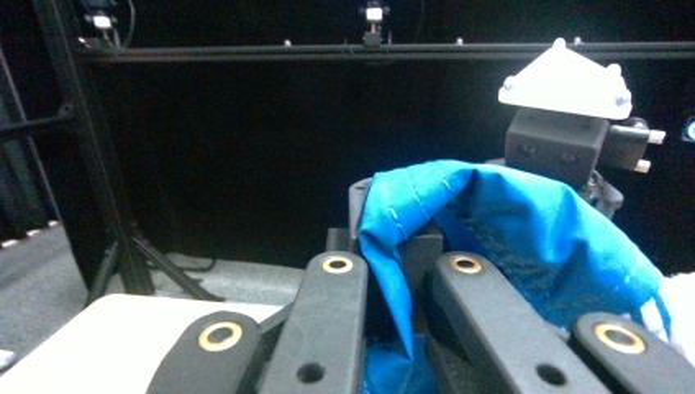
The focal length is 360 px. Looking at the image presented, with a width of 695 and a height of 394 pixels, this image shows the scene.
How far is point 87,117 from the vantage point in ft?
3.646

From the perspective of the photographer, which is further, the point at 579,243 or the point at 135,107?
the point at 135,107

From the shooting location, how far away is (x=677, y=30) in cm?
96.5

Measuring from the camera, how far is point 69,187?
1.229m

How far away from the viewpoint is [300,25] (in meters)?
1.144

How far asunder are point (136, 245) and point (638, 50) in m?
1.707

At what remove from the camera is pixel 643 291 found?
0.078 metres

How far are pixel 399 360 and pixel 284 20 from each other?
4.109 feet

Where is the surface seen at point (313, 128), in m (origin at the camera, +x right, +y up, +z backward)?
(-0.122, 0.246, -1.283)

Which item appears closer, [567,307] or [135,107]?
[567,307]

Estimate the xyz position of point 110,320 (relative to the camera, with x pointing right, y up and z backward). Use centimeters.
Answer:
(-35.8, -18.6, -53.3)

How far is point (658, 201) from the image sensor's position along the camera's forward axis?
1.058 meters

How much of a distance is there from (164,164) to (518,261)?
158.7 cm

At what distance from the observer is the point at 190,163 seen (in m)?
1.431

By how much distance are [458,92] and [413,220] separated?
3.766 ft

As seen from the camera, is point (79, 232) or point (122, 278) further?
point (122, 278)

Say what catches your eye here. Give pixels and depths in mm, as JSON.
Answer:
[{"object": "blue cloth", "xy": [525, 238], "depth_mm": 80}]

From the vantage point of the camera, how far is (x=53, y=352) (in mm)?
478
